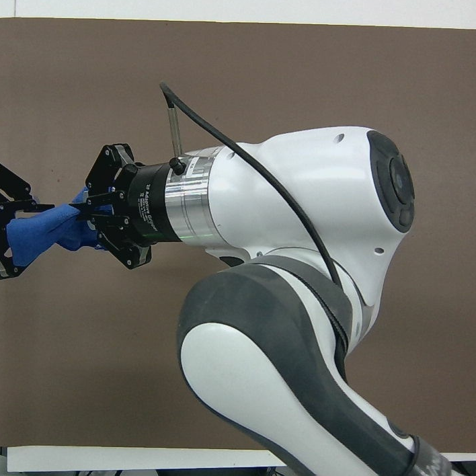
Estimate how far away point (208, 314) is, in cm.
27.2
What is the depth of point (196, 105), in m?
0.876
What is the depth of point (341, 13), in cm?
88.9
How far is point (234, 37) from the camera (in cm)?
88.4
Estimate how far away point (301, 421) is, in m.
0.258
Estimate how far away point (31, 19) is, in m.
0.883
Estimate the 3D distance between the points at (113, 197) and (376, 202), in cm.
26.6
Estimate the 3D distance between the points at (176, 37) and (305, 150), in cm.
67.0
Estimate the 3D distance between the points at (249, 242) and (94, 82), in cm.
64.5
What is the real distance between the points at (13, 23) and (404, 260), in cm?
86.8
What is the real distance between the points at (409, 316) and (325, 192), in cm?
64.2
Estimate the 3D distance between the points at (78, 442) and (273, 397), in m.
0.683
